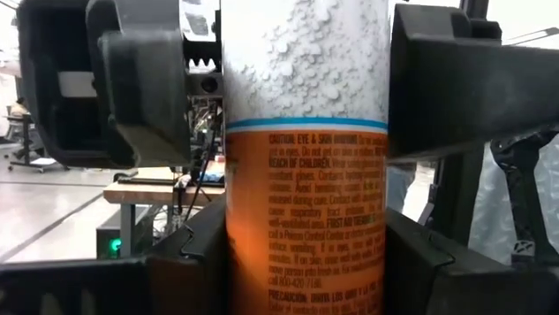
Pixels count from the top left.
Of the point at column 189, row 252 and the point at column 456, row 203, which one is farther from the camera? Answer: the point at column 456, row 203
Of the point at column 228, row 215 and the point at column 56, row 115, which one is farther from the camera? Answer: the point at column 56, row 115
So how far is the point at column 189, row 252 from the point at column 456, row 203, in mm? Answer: approximately 559 mm
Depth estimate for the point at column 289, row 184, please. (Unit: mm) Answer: approximately 65 mm
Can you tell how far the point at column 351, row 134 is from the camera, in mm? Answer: approximately 67 mm
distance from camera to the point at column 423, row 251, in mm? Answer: approximately 64 mm
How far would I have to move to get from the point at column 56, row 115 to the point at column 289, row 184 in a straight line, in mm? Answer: approximately 93 mm
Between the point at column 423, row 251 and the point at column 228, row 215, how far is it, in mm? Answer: approximately 48 mm
